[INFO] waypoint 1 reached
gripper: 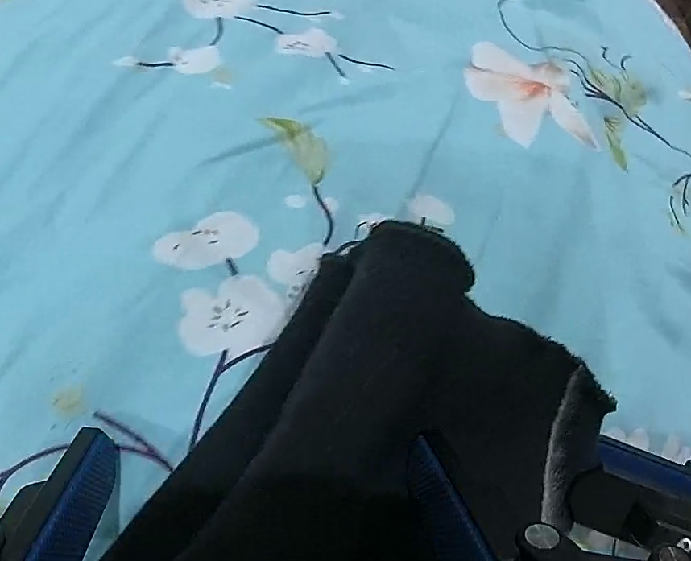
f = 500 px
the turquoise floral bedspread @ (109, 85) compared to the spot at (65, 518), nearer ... spot at (65, 518)
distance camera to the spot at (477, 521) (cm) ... 8.1
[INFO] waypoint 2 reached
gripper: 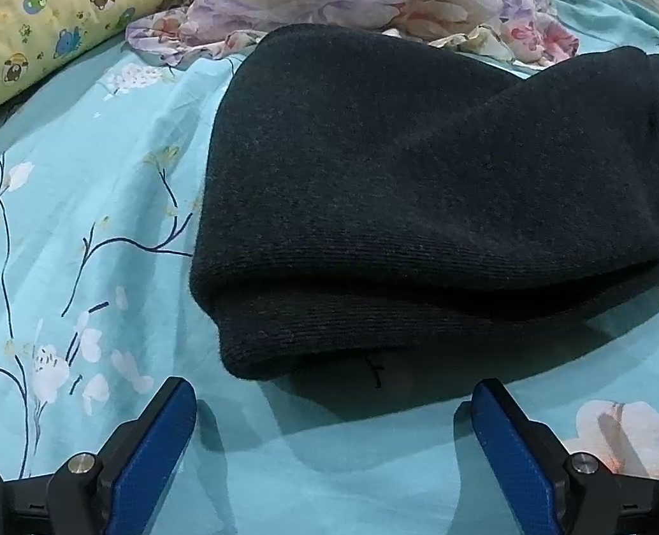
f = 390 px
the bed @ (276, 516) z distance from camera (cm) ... 9.5
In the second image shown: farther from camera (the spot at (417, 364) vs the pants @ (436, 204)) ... spot at (417, 364)
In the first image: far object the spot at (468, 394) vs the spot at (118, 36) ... spot at (118, 36)
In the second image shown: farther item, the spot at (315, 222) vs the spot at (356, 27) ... spot at (356, 27)
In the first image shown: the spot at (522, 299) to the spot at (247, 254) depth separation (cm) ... 2.1
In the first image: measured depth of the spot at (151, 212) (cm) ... 13.3
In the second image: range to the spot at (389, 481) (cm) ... 10.2
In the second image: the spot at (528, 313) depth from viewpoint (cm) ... 10.5
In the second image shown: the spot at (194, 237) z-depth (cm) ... 17.5
